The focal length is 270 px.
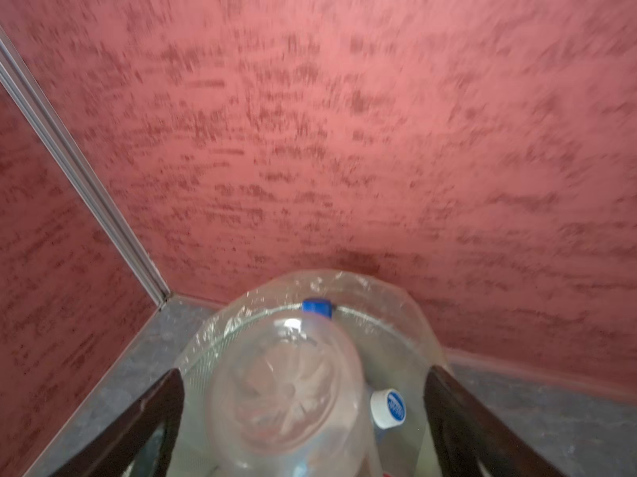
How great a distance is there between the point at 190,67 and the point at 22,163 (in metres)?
0.380

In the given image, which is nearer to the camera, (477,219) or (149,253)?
(477,219)

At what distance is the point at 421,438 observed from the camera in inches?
9.70

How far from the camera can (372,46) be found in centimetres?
26.7

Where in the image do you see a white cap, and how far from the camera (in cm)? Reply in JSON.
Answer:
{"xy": [389, 407], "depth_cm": 27.7}

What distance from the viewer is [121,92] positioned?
0.381 m

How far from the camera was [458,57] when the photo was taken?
256 millimetres

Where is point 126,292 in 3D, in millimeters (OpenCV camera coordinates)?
(-484, 127, 647)

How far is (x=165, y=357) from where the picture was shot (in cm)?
57.8

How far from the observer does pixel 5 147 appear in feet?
1.345

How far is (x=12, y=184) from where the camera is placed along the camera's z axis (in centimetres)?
42.3

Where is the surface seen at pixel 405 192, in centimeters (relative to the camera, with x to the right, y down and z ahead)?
(11.1, -5.6, 35.5)

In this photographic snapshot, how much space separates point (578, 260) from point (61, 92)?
31.18 inches

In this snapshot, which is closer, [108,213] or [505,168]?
[505,168]

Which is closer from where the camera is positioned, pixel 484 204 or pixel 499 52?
pixel 499 52

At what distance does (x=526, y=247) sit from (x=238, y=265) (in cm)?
48.4

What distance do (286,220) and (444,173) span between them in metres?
0.237

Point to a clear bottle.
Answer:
[286, 396]

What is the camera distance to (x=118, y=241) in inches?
23.63
